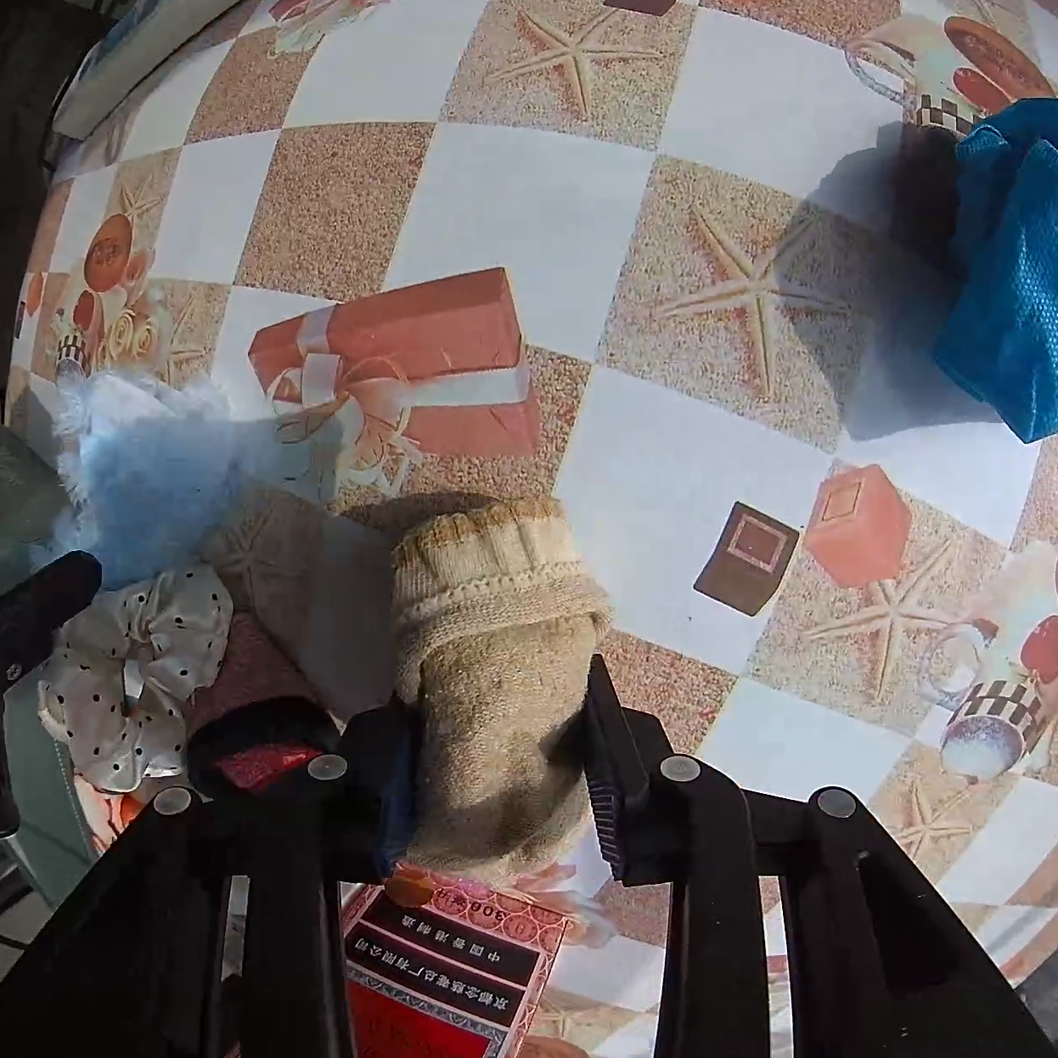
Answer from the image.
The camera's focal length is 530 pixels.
Q1. How wide must the gripper open to fit around the beige knitted sock, in millimetres?
A1. around 34 mm

Q2. Depth of the beige knitted sock from the viewer, in millimetres?
A2. around 91 mm

